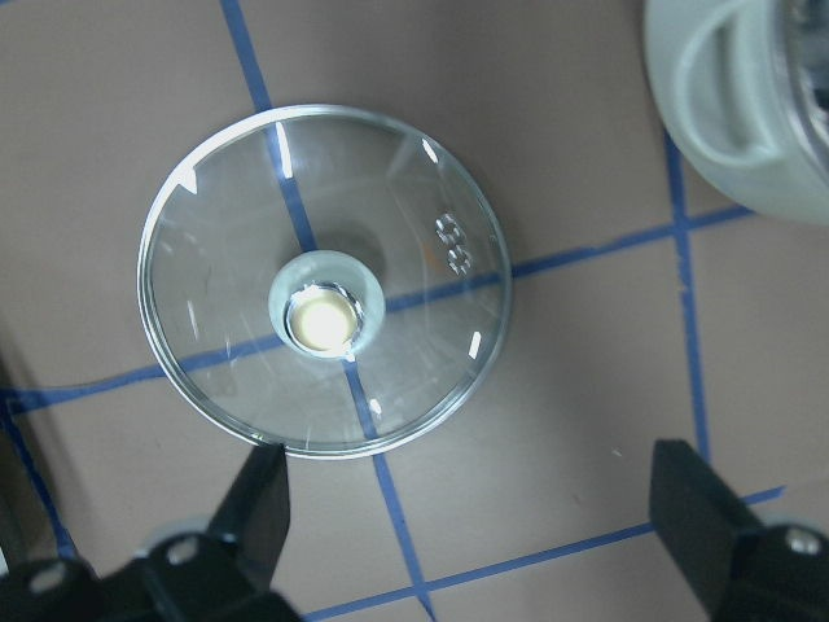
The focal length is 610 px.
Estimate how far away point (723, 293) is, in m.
0.424
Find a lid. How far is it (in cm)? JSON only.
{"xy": [324, 262], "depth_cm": 35.3}
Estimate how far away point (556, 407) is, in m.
0.443
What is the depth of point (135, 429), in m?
0.420
